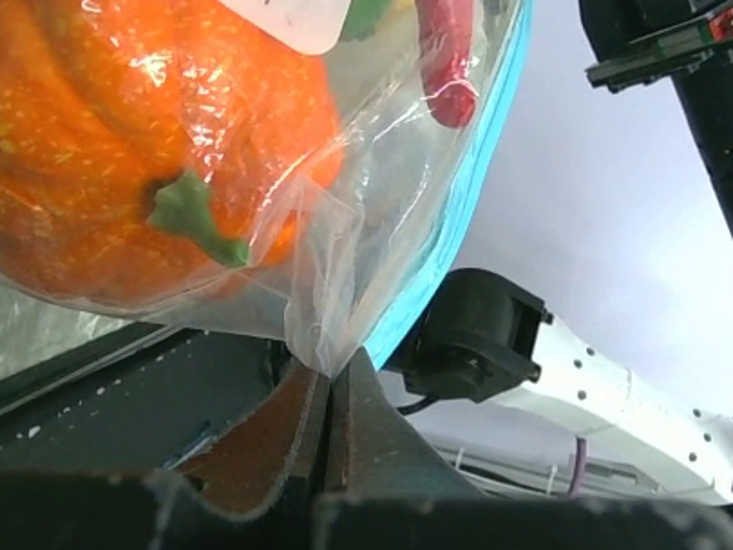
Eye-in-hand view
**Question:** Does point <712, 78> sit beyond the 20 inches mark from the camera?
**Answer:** No

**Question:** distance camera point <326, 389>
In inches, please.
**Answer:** Estimated at 4.5 inches.

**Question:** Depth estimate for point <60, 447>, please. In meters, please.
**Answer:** Point <60, 447> sits about 0.279 meters away.

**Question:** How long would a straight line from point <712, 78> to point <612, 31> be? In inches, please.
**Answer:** 1.8 inches

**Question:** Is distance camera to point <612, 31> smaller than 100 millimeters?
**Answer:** No

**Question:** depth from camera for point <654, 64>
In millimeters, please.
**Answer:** It's roughly 284 millimeters from the lens.

